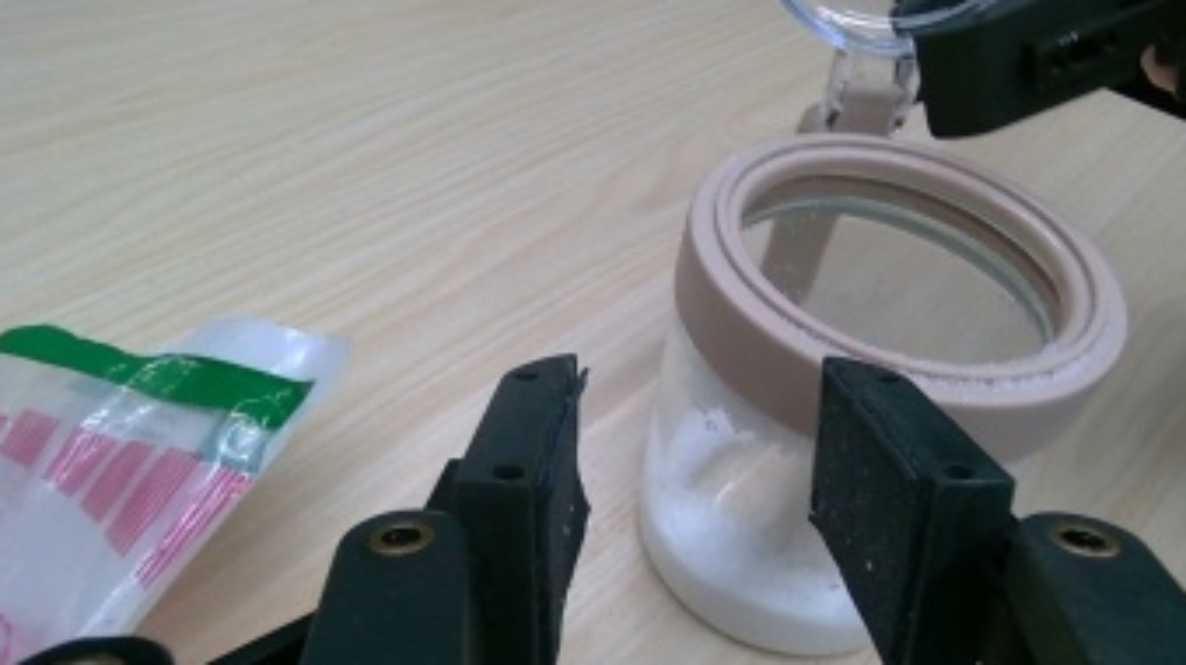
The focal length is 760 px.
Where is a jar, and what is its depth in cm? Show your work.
Pixel: (932, 239)
Endpoints: (651, 557), (999, 178)
Size in pixels = sqrt((999 - 651)^2 + (557 - 178)^2) = 515 px
True size ≈ 11.6 cm
Depth = focal length * true size / size in pixels = 760 * 11.6 / 515 = 17.1 cm
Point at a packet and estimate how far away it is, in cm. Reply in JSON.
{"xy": [89, 453], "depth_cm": 14.9}
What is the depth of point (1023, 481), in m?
0.227
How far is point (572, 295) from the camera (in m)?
0.259
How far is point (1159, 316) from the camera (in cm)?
29.0
